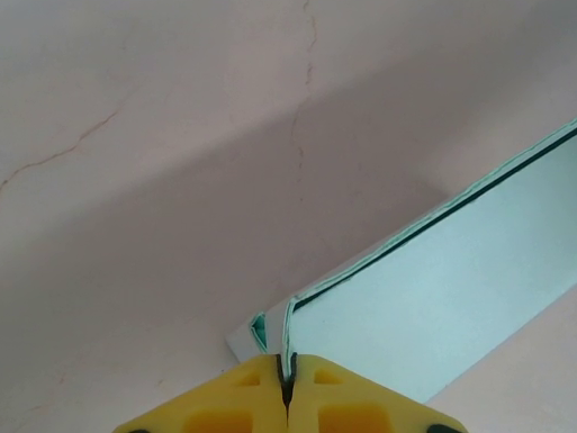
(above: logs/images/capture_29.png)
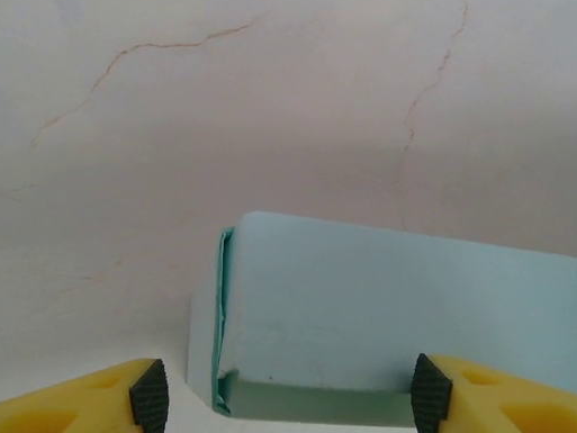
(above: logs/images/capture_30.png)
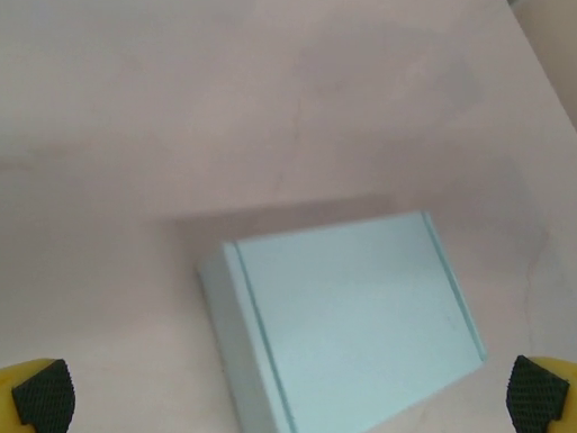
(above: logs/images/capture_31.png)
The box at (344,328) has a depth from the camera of 22 cm.
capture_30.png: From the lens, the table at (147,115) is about 21 cm away.
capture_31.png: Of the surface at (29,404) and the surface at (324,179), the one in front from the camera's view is the surface at (29,404).
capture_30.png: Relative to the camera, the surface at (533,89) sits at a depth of 28 cm.
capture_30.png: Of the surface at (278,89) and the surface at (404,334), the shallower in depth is the surface at (404,334).
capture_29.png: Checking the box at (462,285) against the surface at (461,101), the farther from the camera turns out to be the surface at (461,101).
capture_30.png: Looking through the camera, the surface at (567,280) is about 11 cm away.
